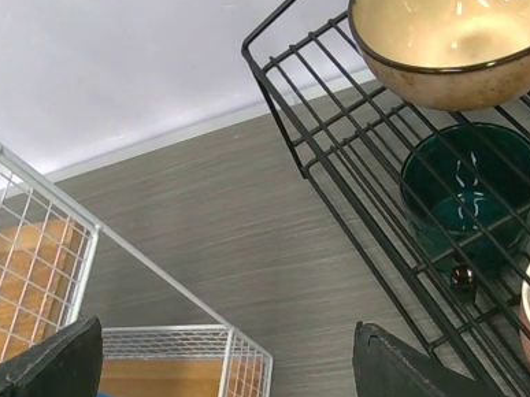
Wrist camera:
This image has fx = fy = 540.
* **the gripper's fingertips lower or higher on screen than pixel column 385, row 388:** Higher.
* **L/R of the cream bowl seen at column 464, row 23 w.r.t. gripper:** Right.
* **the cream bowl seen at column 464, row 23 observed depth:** 333 mm.
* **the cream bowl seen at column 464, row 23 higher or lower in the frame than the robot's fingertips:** Higher.
